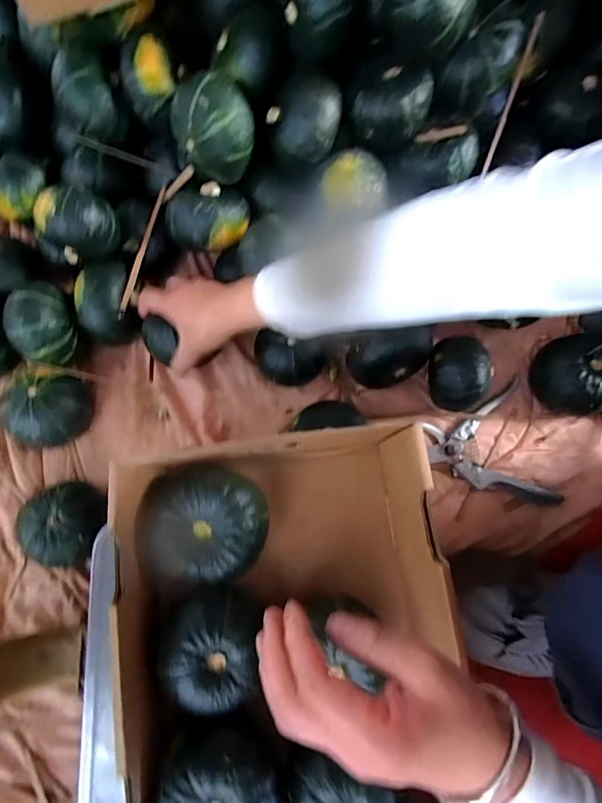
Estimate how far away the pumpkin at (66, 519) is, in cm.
45.4
